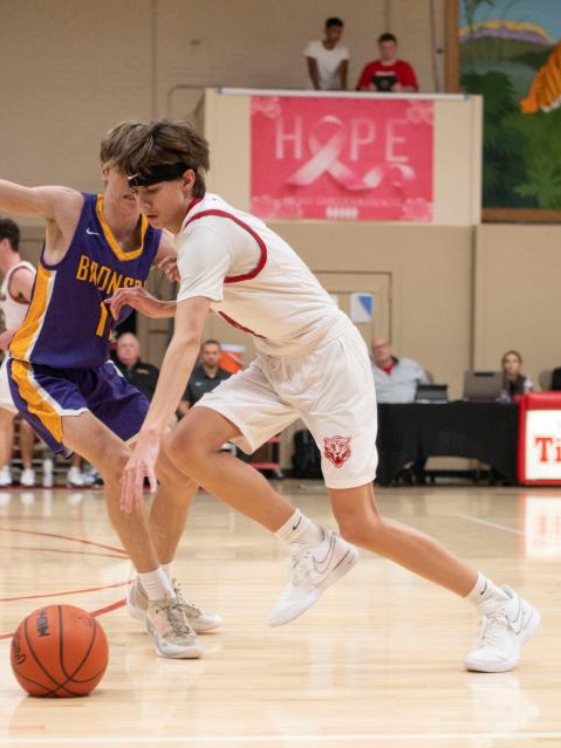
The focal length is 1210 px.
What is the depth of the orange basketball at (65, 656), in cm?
329.9
